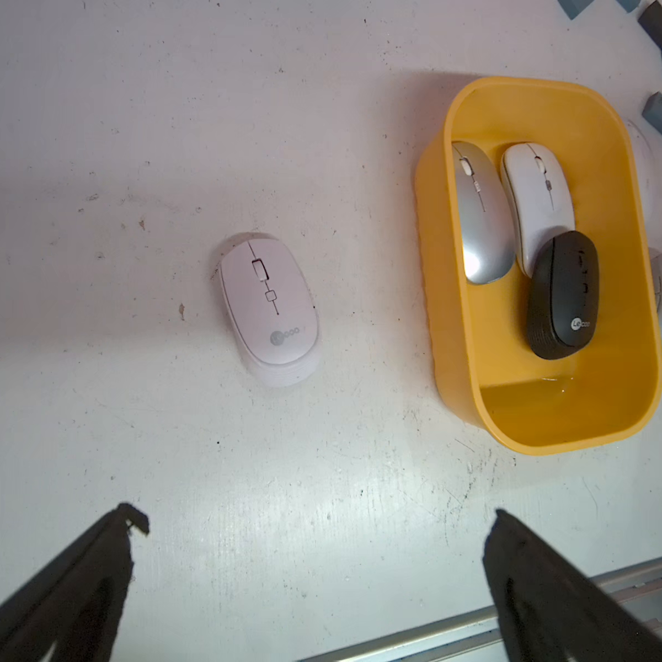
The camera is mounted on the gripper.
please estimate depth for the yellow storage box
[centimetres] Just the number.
29.5
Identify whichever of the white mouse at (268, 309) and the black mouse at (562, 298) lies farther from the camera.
black mouse
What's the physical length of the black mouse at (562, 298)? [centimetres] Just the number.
9.5
